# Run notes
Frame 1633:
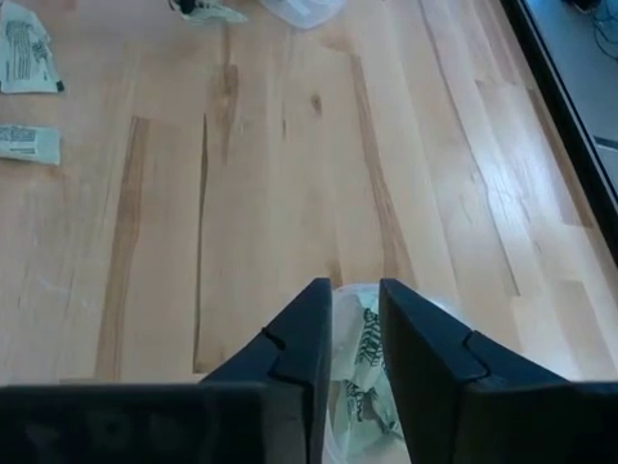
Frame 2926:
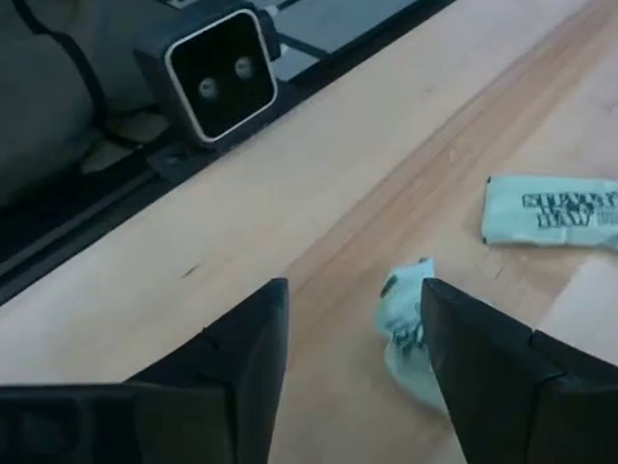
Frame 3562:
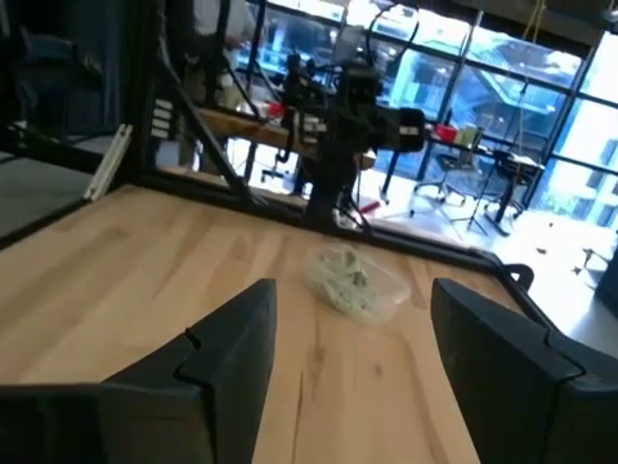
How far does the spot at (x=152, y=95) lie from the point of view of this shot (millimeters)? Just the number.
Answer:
731
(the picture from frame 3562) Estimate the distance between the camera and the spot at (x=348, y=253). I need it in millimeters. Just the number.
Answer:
589
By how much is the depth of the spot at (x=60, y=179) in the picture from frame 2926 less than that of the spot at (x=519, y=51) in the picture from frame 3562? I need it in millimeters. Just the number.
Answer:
3628
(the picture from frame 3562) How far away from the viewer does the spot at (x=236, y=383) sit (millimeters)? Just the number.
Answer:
71
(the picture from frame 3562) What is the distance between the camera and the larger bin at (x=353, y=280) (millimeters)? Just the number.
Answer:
563
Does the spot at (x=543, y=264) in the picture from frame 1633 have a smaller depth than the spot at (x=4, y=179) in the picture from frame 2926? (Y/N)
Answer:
Y.
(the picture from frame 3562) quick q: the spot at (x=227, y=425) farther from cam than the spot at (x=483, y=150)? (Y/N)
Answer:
N.
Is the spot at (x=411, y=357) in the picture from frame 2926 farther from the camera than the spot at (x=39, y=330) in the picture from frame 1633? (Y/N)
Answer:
N.
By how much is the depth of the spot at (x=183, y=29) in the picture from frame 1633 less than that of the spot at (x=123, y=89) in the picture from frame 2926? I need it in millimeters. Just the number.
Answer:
149
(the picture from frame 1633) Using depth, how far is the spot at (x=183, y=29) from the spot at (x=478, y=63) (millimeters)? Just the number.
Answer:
297
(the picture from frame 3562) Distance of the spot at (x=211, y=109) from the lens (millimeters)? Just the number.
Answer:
1771
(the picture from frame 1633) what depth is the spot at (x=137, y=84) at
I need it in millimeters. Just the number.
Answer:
274
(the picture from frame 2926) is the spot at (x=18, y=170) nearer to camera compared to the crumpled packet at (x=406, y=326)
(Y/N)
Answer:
N.
